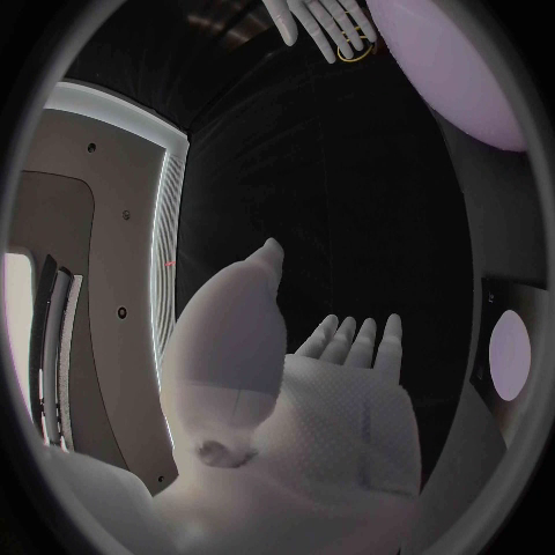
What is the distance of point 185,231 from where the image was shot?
1.099 meters

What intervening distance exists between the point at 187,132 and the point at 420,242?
6.115 ft

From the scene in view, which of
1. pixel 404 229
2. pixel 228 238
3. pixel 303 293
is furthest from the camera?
pixel 228 238

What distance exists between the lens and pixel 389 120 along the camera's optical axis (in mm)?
429

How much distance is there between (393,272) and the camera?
17.93 inches

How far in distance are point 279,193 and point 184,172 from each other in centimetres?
110.9

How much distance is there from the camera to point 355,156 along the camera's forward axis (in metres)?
0.515

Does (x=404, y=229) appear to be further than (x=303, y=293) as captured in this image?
No

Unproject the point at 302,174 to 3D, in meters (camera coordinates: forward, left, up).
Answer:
(0.629, -0.102, 0.362)

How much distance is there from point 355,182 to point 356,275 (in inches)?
11.29

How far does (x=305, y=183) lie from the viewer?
2.038 ft

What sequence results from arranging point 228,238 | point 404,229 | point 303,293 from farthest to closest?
point 228,238
point 303,293
point 404,229

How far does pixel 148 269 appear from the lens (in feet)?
3.188

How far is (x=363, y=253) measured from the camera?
0.508 metres

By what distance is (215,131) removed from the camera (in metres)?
0.997

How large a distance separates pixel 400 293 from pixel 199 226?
117.6cm

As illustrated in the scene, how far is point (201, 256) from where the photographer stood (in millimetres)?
979

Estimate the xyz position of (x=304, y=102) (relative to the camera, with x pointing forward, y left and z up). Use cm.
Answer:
(62.5, -13.4, 73.0)

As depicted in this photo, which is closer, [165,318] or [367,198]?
[367,198]

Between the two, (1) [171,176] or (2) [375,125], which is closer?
(2) [375,125]

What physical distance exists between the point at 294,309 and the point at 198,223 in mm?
853

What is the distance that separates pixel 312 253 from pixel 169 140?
1.501 metres

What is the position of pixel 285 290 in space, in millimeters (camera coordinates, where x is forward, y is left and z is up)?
(657, -25, -45)
